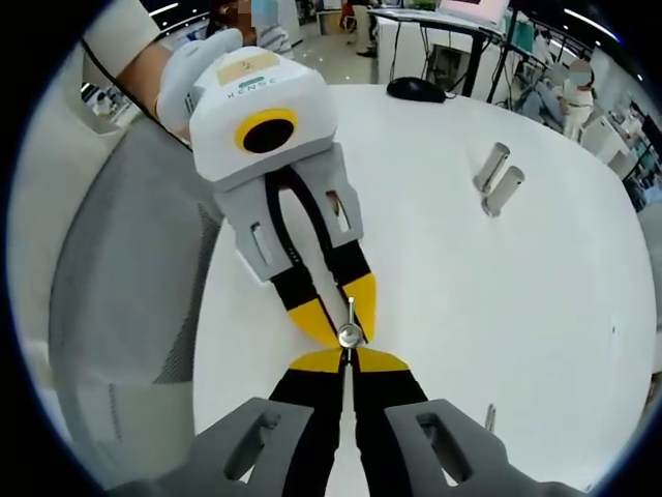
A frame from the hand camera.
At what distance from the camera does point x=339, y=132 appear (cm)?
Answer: 27.5
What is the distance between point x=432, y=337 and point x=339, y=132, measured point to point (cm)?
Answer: 27.5
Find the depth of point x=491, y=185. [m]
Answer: 0.221
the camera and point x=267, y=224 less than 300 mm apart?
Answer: yes
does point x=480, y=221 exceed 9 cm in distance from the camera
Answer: yes
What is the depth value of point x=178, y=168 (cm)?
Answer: 18.3
